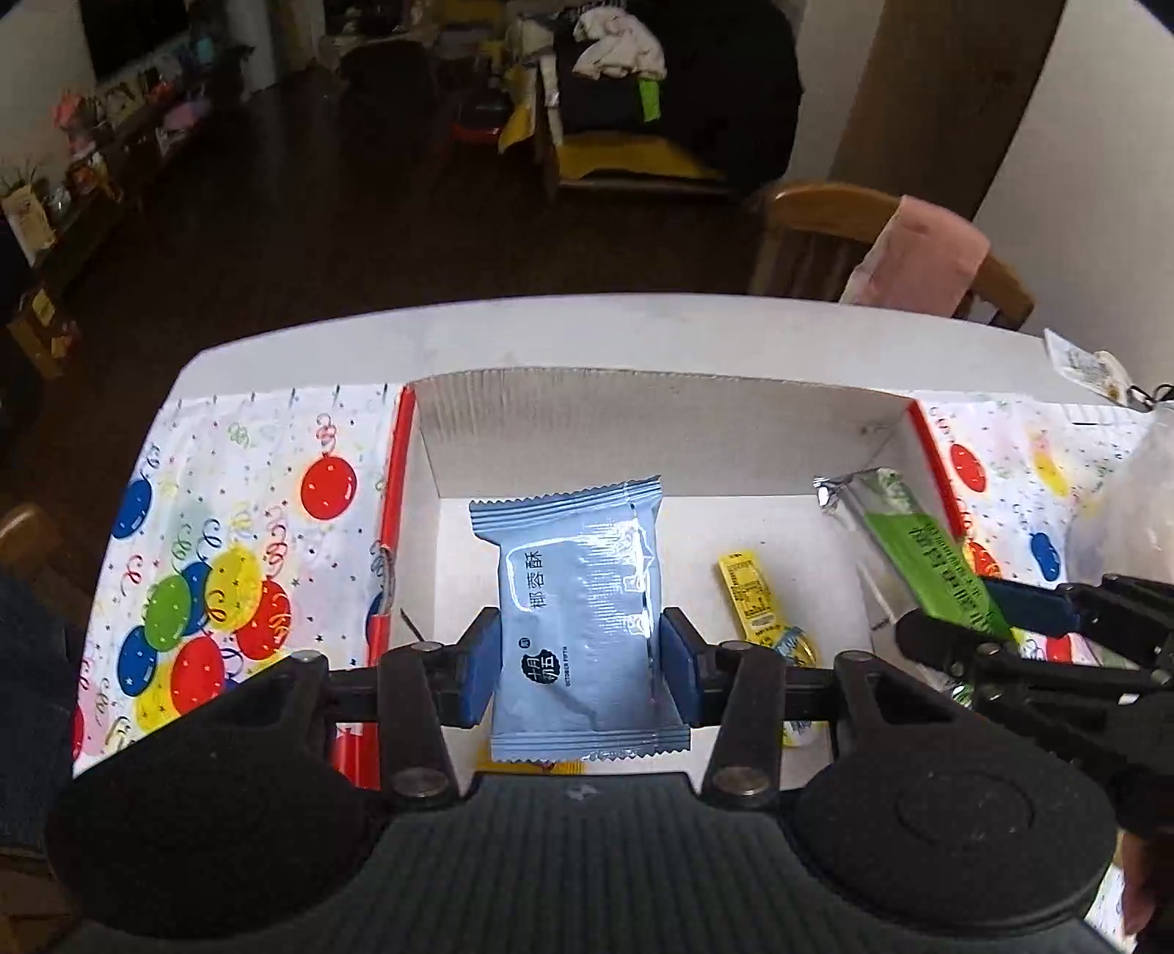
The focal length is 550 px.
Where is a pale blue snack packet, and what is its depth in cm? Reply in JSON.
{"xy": [580, 687], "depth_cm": 14.3}
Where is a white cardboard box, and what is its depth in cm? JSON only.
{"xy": [735, 452], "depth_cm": 31.0}
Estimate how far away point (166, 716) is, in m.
0.245
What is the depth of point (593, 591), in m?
0.151
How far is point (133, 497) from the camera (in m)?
0.319
